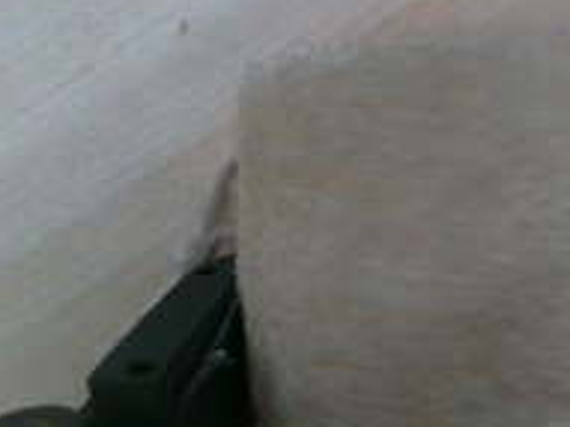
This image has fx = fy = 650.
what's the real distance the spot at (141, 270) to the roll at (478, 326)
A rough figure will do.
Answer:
3 in.
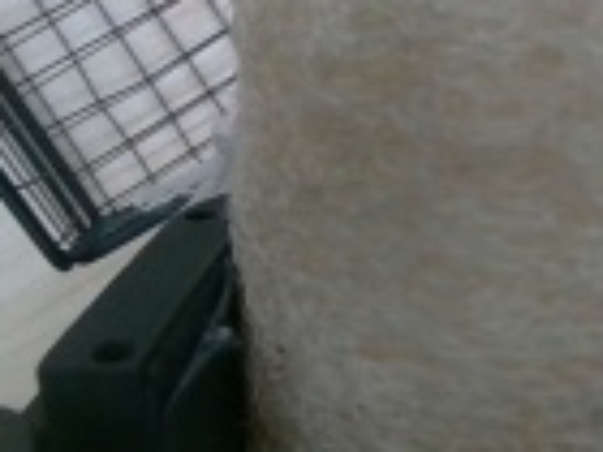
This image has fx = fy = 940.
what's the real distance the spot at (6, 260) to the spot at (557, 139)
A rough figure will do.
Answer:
9 in.
